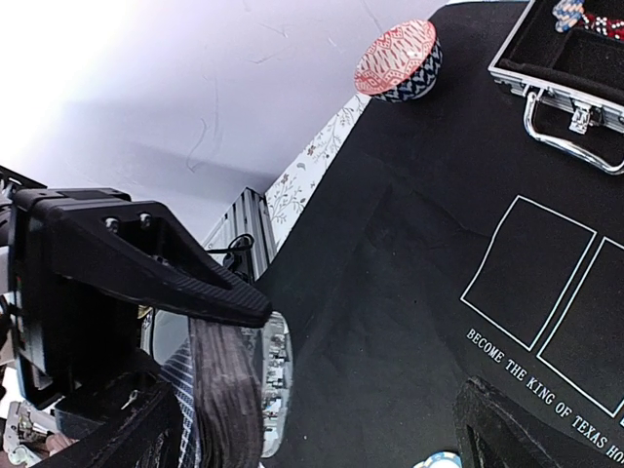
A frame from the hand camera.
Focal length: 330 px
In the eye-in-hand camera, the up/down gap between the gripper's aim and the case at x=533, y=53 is 13.9 cm up.
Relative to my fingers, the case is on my right.
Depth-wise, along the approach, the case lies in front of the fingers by 21.3 cm.
